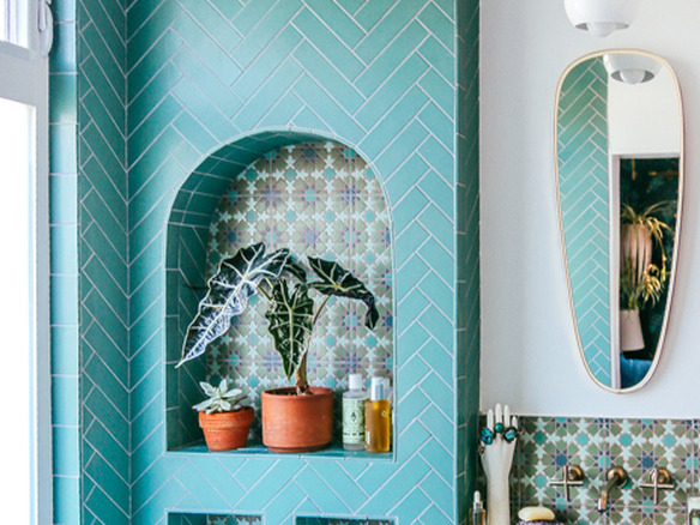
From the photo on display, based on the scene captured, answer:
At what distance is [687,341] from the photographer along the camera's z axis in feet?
7.29

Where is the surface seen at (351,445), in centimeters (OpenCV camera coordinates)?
(0, 46, 227)

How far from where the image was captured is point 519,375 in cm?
232

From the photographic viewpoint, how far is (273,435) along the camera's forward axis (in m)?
2.23

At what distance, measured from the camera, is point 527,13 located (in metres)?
2.32

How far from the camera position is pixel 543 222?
7.60 feet

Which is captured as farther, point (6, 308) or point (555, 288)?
point (555, 288)

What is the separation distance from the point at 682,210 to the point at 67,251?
1.48 metres

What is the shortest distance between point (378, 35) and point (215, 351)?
967 millimetres

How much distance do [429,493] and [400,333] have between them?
0.38m

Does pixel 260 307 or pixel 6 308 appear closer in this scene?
pixel 6 308

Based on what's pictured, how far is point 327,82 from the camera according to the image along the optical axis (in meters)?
2.18

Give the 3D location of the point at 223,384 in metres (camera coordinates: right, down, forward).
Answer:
(-0.32, 0.31, 2.29)

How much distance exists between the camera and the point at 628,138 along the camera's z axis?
2231mm

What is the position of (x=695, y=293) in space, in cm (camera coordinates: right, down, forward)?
(86, 8, 222)

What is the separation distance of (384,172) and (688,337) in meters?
0.87

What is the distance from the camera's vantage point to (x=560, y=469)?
2.29m

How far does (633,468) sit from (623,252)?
54cm

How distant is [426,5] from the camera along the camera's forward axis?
7.01 feet

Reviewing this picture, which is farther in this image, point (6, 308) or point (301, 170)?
point (301, 170)

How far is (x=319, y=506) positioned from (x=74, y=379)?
2.16 ft
